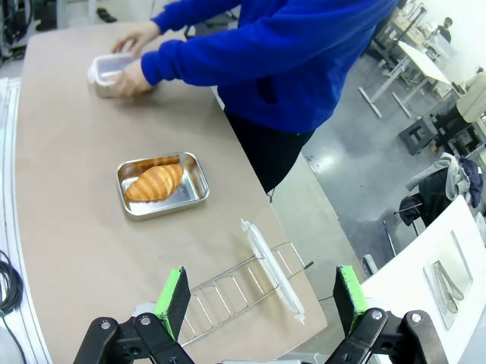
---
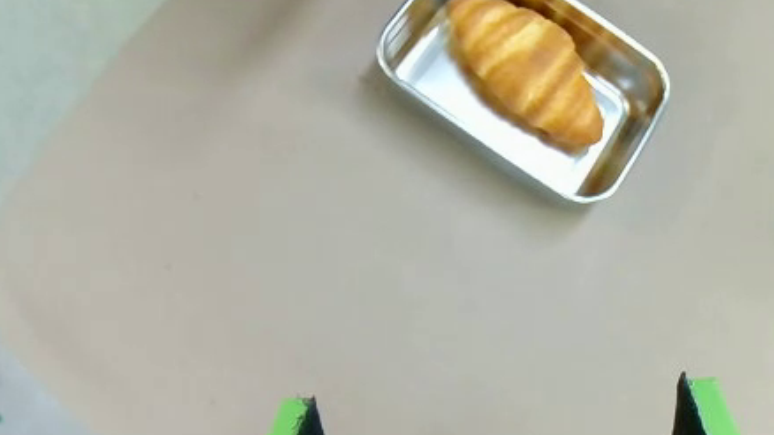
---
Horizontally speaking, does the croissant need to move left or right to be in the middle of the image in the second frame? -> left
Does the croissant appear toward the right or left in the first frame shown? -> left
